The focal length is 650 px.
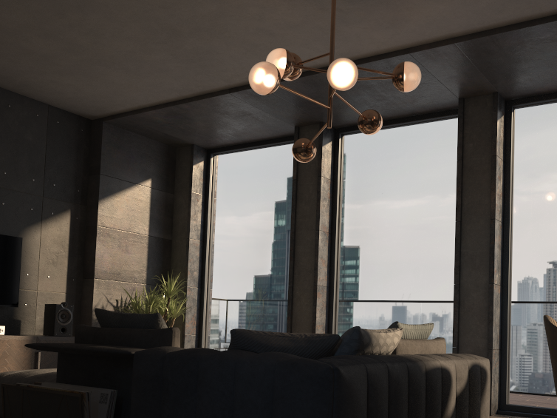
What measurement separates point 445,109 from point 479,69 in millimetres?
1004

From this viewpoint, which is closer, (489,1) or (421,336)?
(421,336)

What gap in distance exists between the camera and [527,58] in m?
5.53

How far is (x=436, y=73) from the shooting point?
19.4 feet

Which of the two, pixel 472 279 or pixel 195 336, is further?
pixel 195 336

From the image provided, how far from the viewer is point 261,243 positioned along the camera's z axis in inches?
312

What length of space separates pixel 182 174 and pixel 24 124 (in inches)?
82.1

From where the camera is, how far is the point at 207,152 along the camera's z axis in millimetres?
8634

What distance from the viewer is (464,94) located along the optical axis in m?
6.37

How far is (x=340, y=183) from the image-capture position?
7439 mm

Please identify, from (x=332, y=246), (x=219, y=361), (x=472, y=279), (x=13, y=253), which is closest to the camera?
(x=219, y=361)

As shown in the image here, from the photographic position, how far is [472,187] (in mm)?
6257

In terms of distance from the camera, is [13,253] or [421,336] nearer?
[421,336]

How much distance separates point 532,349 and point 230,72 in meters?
3.80

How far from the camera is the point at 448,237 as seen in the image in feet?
21.6

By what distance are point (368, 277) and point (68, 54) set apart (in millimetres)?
3655

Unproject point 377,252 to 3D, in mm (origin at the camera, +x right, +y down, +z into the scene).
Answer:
(1063, 470, 7009)

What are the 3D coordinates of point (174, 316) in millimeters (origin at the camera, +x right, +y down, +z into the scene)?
(-1214, 1250, 7556)

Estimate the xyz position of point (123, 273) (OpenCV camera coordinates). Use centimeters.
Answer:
(-183, 76, 773)

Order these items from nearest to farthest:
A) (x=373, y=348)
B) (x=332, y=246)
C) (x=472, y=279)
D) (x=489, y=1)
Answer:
(x=373, y=348)
(x=489, y=1)
(x=472, y=279)
(x=332, y=246)

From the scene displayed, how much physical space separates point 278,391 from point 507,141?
4646 mm

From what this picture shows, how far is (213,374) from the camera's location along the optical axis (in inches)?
107

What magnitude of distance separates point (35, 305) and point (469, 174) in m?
4.67
